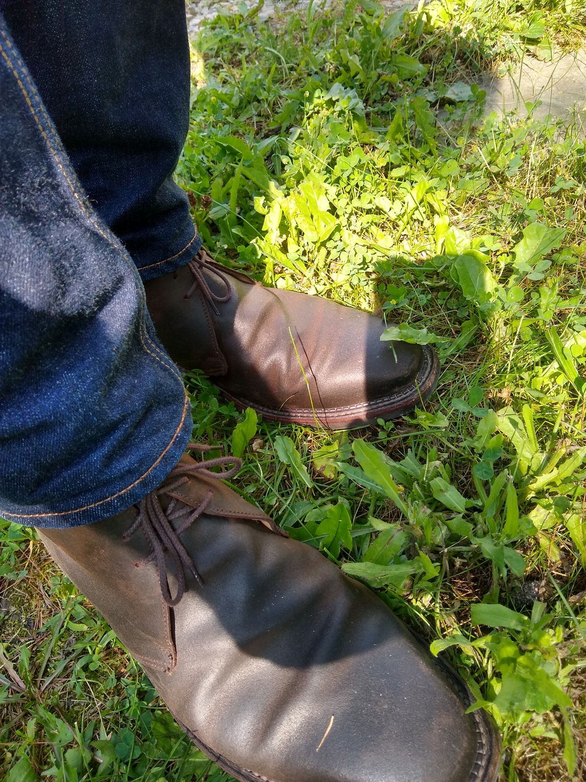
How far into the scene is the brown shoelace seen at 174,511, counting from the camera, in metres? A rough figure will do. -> Maybe 0.41 metres.
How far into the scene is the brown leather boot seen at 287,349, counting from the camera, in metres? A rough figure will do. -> Maybe 0.52 metres.
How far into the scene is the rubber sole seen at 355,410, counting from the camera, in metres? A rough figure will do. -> Maybe 0.52 metres.
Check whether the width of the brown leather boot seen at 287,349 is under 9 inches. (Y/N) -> Y
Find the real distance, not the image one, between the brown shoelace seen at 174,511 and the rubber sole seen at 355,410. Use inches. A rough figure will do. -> It comes to 7 inches.
